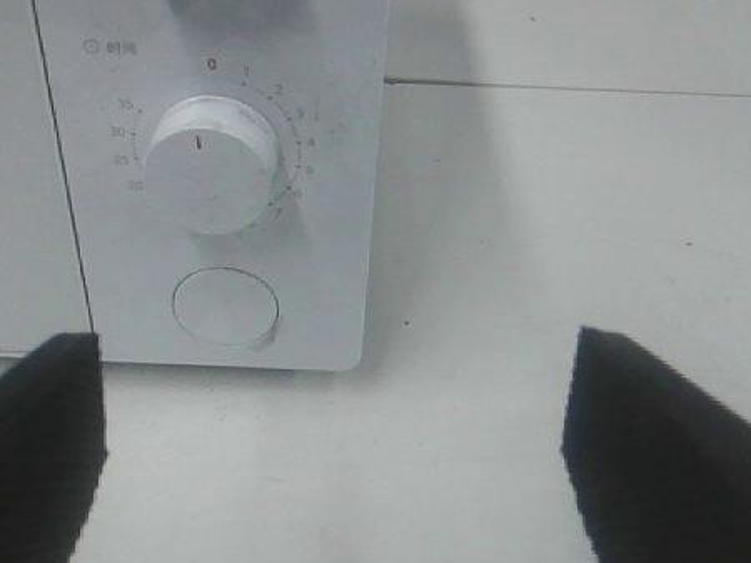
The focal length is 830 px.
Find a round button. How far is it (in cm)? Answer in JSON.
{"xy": [227, 308], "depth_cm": 27.7}
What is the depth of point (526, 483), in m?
0.280
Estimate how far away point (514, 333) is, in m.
0.338
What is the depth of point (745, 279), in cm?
37.3
